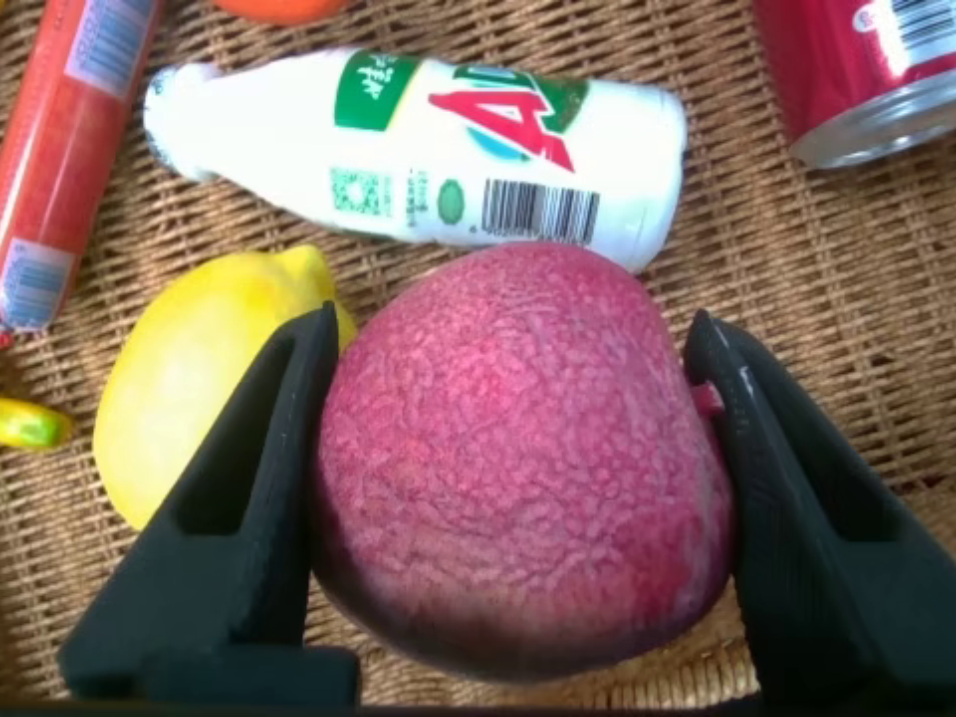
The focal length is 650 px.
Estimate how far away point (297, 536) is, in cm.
9.5
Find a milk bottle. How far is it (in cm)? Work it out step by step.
Position in the image: (425, 148)
Edges: (144, 112), (680, 185)
Span in the image = √((680 − 144)² + (185 − 112)²) = 541 px
Physical span ≈ 14.7 cm
Distance from the camera = focal length × physical span / span in the image = 650 × 14.7 / 541 = 17.7 cm
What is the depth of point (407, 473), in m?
0.090
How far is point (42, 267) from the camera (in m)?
0.191
